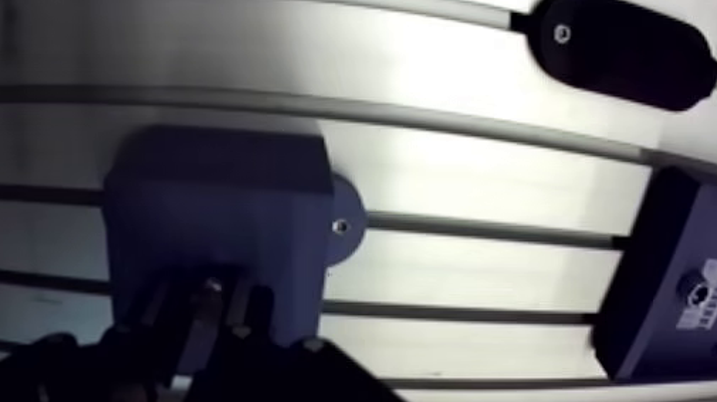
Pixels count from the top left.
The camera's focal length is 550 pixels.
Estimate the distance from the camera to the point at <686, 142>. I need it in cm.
25.4
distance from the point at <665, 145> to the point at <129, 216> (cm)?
25.3
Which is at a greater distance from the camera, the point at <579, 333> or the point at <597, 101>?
point at <579, 333>
